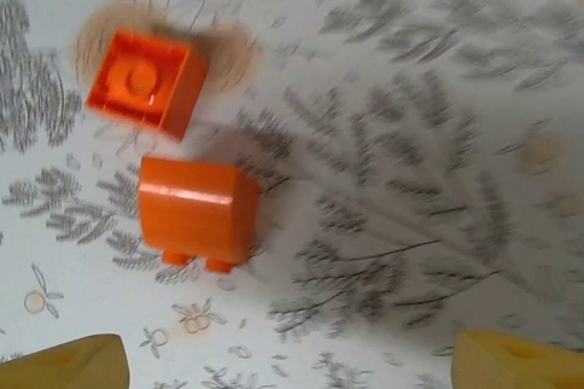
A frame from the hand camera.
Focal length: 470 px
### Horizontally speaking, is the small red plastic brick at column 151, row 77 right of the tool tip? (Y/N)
N.

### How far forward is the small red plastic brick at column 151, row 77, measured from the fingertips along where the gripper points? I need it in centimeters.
Around 9.8 cm forward.

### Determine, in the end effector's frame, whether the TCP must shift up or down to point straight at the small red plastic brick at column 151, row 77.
Go up.

